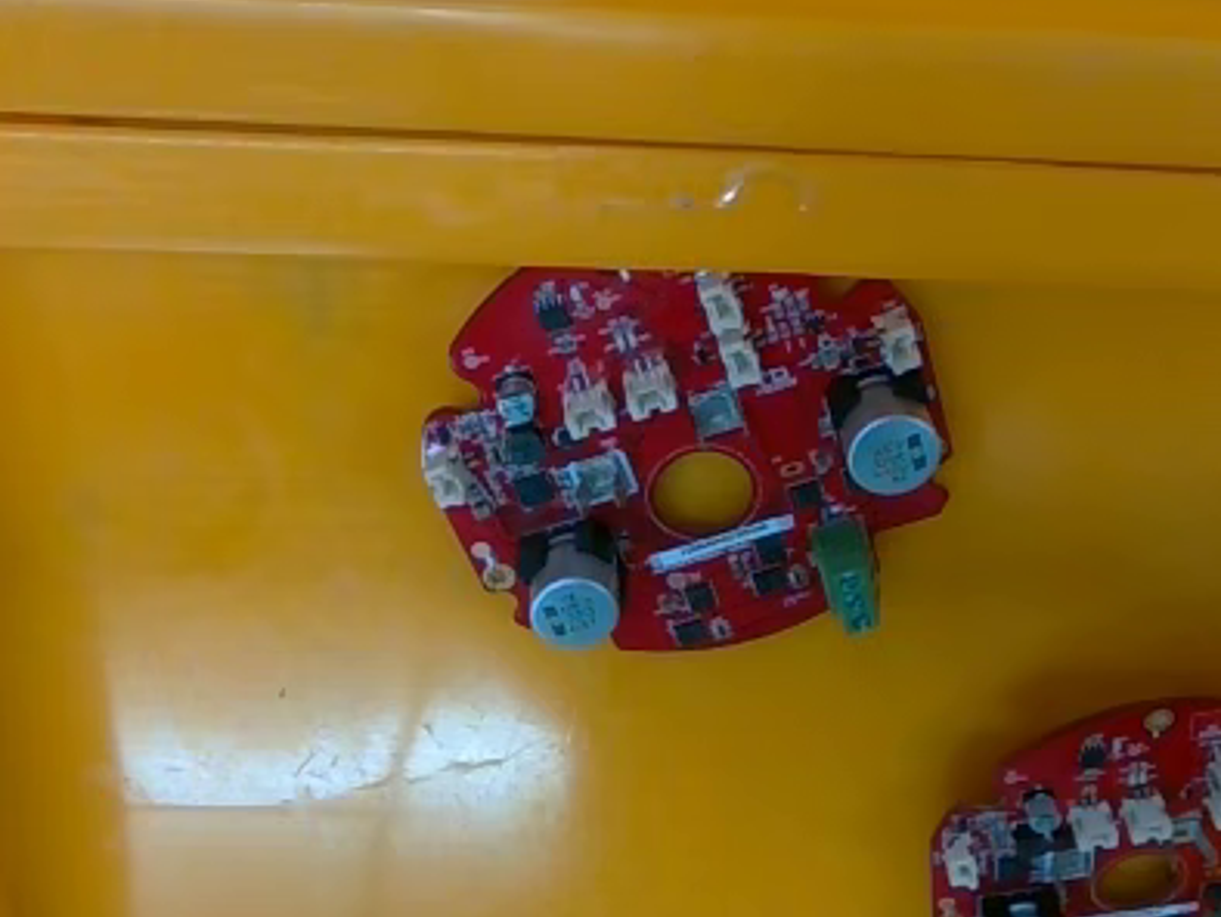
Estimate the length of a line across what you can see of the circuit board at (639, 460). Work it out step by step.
True size ≈ 8.9 cm
Opposite edges: (426, 460), (940, 460)
Size in pixels = 940 - 426 = 514 px
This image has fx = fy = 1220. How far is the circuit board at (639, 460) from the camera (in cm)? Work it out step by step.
Distance from the camera = focal length × true size / size in pixels = 1220 × 8.9 / 514 = 21.1 cm
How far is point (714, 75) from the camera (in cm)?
14.2
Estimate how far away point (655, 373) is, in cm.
20.8
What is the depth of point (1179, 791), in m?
0.247
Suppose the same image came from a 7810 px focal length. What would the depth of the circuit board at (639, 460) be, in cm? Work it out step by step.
Distance from the camera = focal length × true size / size in pixels = 7810 × 8.9 / 514 = 135.2 cm
